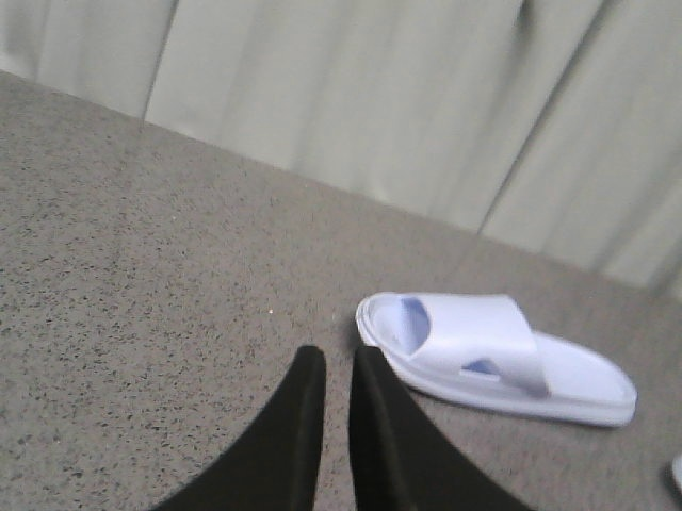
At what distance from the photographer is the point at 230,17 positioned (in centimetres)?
54.3

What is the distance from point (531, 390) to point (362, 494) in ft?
1.045

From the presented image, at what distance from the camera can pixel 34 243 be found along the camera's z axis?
1.186 feet

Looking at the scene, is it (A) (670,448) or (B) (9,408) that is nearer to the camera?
(B) (9,408)

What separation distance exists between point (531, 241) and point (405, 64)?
28.9 centimetres

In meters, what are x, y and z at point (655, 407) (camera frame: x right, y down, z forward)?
(0.283, 0.156, 0.477)

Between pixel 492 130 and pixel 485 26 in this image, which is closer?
pixel 485 26

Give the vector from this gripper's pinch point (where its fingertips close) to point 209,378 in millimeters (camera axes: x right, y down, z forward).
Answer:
(-79, 53, 200)

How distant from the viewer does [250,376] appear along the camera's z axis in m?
0.331

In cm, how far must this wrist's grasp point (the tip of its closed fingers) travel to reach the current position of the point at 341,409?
23.2

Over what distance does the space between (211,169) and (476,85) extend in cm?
30.9

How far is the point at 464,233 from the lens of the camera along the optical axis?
0.666 m

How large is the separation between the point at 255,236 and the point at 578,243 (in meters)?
0.458

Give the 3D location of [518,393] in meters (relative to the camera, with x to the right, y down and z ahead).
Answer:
(0.126, 0.113, 0.377)

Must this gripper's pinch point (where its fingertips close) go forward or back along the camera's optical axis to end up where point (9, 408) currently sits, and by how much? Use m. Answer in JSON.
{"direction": "forward", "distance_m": 0.140}

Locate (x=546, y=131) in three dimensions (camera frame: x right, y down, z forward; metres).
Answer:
(0.239, -0.121, 0.618)

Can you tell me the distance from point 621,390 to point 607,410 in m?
0.033

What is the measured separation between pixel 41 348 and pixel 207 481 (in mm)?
274

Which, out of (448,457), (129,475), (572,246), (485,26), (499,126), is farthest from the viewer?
(572,246)

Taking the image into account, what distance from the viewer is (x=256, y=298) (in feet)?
1.309

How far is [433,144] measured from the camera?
627 millimetres

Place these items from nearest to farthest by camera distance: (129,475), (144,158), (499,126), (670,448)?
(129,475), (670,448), (144,158), (499,126)

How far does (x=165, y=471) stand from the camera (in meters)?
0.259

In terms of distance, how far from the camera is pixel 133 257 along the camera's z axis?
38.8cm

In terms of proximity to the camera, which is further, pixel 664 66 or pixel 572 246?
pixel 572 246

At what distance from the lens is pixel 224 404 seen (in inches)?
12.00

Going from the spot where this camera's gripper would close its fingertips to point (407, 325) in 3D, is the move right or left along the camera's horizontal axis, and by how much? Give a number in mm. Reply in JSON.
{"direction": "right", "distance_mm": 51}
